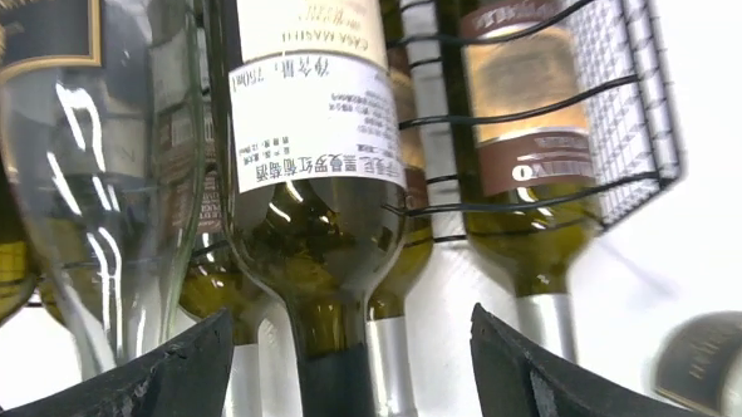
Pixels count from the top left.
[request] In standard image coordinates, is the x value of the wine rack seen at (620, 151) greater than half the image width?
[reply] Yes
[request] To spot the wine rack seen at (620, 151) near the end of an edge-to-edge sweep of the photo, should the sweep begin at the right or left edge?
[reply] Left
